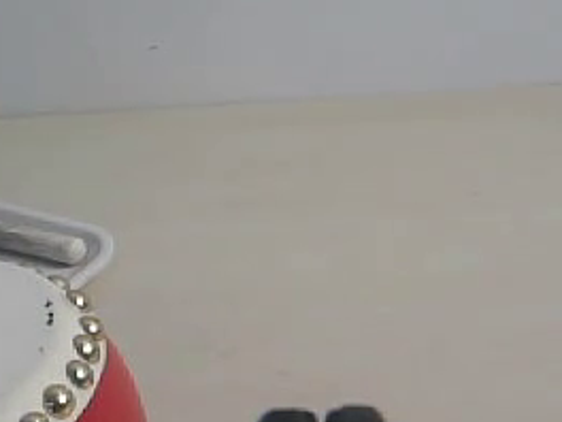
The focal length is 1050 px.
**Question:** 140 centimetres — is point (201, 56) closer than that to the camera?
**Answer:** Yes.

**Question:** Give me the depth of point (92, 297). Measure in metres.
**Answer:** 0.508 metres.

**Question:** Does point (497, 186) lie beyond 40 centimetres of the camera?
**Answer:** Yes.

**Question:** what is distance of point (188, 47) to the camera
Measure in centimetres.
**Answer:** 67.8 centimetres.

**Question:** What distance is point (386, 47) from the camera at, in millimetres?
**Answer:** 673 millimetres.

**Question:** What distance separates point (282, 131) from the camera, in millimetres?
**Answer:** 652 millimetres.

